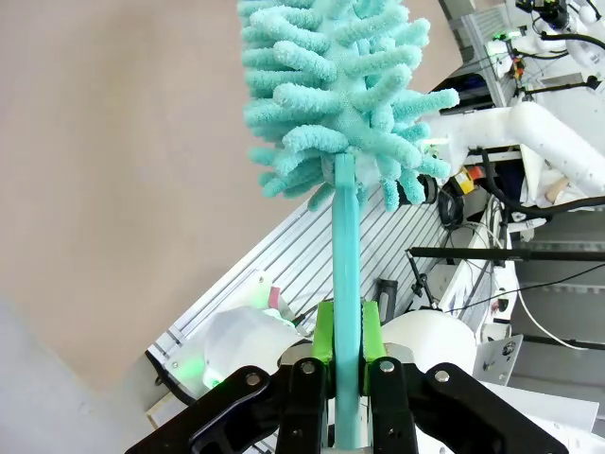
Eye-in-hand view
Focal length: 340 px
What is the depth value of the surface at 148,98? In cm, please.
Around 35 cm.

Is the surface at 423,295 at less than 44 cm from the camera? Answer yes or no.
No.

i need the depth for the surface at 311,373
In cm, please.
The surface at 311,373 sits about 10 cm away.

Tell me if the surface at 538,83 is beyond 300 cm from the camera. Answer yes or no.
No.

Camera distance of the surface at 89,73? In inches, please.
That's 12 in.

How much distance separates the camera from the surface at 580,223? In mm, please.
Maybe 2846 mm.

